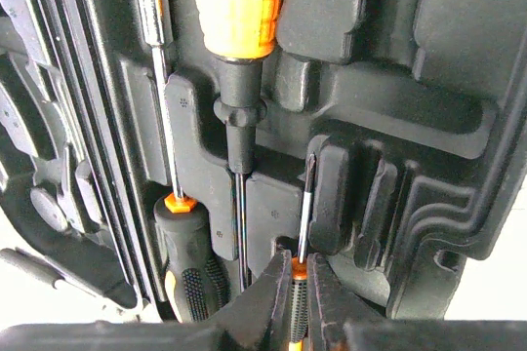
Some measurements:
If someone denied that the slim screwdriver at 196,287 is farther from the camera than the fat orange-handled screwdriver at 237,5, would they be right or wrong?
Wrong
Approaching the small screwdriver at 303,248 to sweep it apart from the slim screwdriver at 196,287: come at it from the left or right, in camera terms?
Left
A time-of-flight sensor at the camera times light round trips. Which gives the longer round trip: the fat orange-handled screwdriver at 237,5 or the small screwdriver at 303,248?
The small screwdriver
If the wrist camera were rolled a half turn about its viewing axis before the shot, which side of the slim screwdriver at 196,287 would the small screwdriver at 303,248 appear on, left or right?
Left
